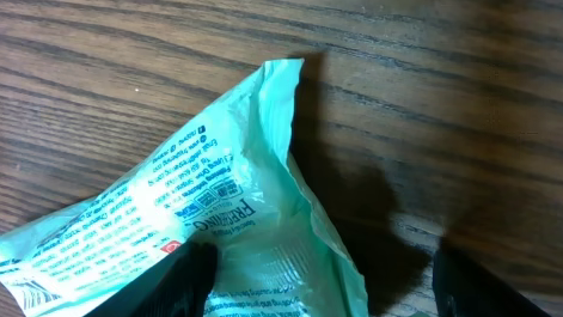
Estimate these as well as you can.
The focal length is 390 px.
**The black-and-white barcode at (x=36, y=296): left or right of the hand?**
left

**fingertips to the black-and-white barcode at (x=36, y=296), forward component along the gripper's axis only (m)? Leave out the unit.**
0.011

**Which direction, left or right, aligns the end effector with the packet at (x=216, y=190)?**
left

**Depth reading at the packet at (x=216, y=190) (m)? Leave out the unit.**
0.088

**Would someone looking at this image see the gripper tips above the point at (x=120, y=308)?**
yes

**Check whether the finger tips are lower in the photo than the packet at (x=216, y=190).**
yes

